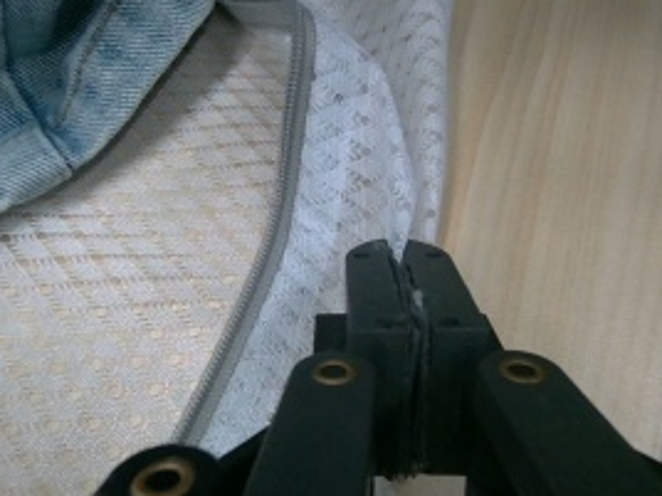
Depth reading at the spot at <253, 193>?
(A) 113 millimeters (B) 251 millimeters (C) 168 millimeters
Answer: (A) 113 millimeters
Depth reading at the spot at <517, 146>?
(A) 77 millimeters (B) 45 millimeters (C) 131 millimeters
Answer: (C) 131 millimeters
Depth reading at the spot at <633, 139>?
(A) 132 millimeters (B) 79 millimeters
Answer: (A) 132 millimeters
Depth reading at the spot at <6, 257>?
(A) 119 millimeters (B) 66 millimeters (C) 217 millimeters
Answer: (A) 119 millimeters
Depth reading at the spot at <43, 235>?
(A) 31 millimeters (B) 49 millimeters (C) 121 millimeters (D) 77 millimeters
Answer: (C) 121 millimeters
